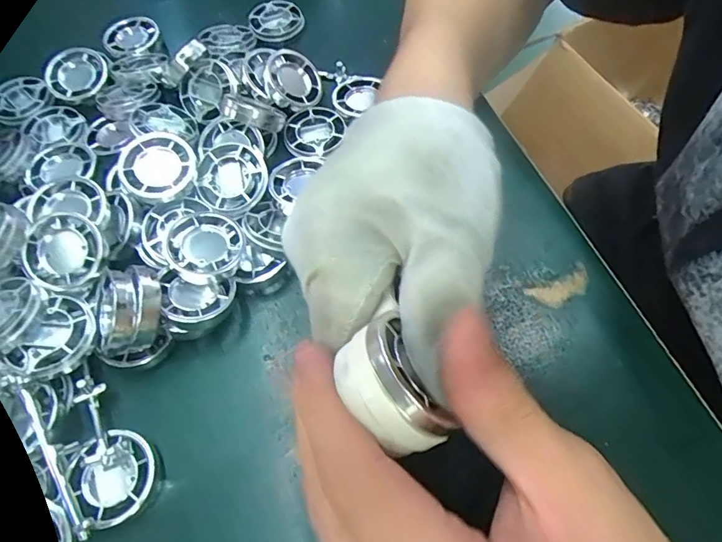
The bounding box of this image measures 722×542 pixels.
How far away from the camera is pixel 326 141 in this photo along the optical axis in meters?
0.299

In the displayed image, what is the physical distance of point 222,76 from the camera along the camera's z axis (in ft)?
1.015

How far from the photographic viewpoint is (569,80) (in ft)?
2.027

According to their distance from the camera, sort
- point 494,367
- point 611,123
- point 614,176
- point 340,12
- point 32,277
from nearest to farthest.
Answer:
point 494,367, point 32,277, point 614,176, point 340,12, point 611,123

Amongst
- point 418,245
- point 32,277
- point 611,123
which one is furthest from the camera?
point 611,123

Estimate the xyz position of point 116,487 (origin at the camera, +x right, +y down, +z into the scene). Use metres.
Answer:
(-0.106, 0.094, 0.214)

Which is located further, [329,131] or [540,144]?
[540,144]

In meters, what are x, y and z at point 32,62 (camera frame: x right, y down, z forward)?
(-0.420, -0.266, 0.631)

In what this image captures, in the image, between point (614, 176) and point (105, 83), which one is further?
point (614, 176)

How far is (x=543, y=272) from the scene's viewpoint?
263 mm

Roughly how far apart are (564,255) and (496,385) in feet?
0.544

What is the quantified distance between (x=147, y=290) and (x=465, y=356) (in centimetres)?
16.2

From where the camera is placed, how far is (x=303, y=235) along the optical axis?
16.3cm

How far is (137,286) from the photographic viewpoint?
9.02 inches

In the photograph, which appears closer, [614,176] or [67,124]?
[67,124]

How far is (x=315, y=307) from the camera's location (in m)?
0.156

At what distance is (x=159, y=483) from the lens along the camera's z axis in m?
0.219

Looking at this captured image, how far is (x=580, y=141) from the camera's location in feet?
2.180

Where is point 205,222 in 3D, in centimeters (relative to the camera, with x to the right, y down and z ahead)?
(-8.1, -2.5, 25.7)

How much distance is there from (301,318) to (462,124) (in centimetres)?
12.7

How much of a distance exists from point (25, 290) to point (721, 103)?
0.330 meters

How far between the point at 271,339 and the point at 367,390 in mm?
125

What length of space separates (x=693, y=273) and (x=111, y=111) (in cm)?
33.7
